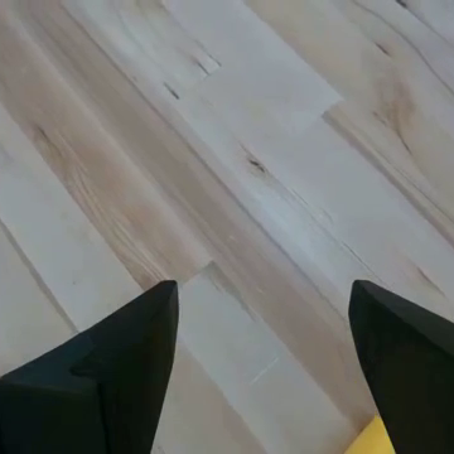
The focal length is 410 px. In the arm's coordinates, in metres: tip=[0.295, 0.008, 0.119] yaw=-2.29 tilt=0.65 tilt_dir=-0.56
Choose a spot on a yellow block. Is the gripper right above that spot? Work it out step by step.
Yellow block: at (372, 433)
Going straight down, the gripper lands at: (274, 326)
Gap right in the image: about 0.048 m
Gap up in the image: about -0.053 m
Image right, in the arm's axes = (cos(yaw), sin(yaw)) = (cos(-2.29), sin(-2.29)) = (-0.659, -0.752)
Image up, in the arm's axes = (-sin(yaw), cos(yaw)) = (0.752, -0.659)
Move = gap right * image right + gap up * image up = 0.048 * (-0.659, -0.752) + (-0.053) * (0.752, -0.659) = (-0.071, -0.001) m
Goal = tip + move = (0.295, 0.008) + (-0.071, -0.001) = (0.224, 0.007) m
Length of the move = sqrt((-0.071)^2 + (-0.001)^2) = 0.071 m
Lined up (within 0.02 m)? 0.071 >= 0.02, so no
